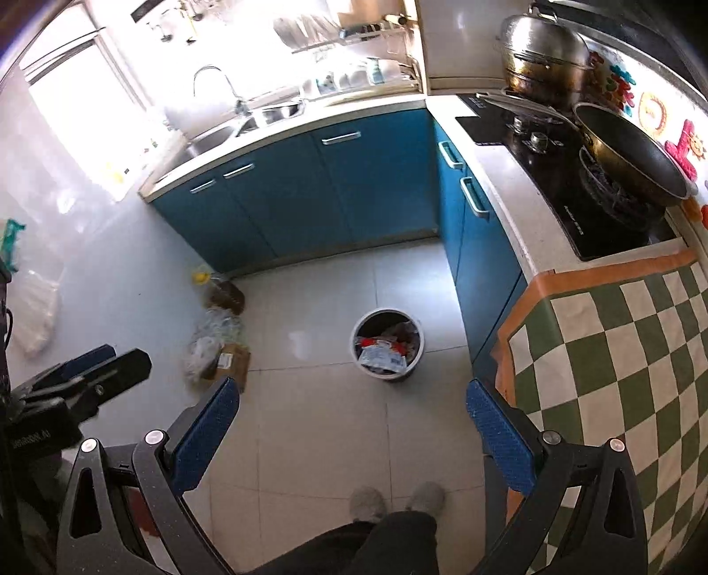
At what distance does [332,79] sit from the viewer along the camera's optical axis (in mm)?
680

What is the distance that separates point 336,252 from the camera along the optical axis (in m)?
1.413

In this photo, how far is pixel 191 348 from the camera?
1113 millimetres

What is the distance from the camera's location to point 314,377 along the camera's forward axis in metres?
1.156

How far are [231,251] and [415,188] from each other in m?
0.972

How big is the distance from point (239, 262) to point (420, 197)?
3.307 ft

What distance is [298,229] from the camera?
122.6cm

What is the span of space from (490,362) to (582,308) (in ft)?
1.374

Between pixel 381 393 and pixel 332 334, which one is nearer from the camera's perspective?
pixel 381 393

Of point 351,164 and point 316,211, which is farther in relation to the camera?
point 316,211

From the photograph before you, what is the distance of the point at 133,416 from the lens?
708mm

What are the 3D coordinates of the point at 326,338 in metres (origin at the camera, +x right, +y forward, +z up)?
(-0.120, 1.233, -0.179)

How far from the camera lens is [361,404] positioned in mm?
1051

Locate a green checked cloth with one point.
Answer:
[619,354]

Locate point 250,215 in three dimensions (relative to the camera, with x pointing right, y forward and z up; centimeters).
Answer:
(-45.4, 111.1, 37.4)

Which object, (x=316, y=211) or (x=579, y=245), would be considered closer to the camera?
(x=579, y=245)

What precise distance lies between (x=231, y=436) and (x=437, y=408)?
958 millimetres

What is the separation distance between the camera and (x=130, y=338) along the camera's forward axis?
0.790 metres
